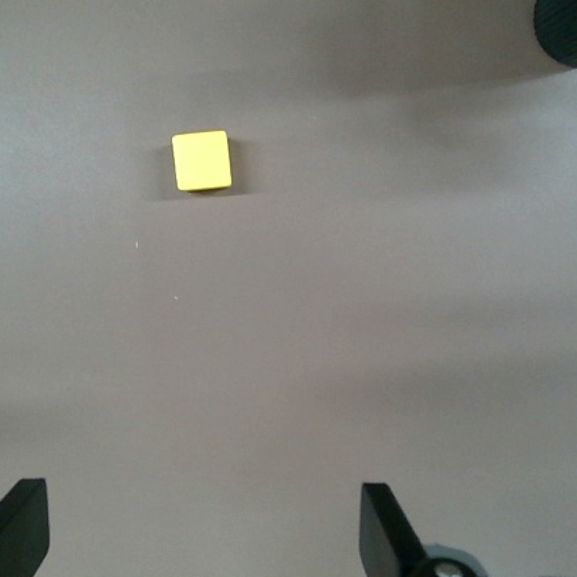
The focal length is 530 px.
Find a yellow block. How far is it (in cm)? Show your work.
Location: (203, 165)
Endpoints: (199, 132), (204, 189)
Size in the image = √((204 − 199)² + (189 − 132)²) = 57 px
Real size ≈ 5.2 cm
Distance from the camera = focal length × real size / size in the image = 530 × 5.2 / 57 = 48.4 cm
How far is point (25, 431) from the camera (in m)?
0.585
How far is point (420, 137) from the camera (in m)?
0.530
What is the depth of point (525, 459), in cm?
59.4
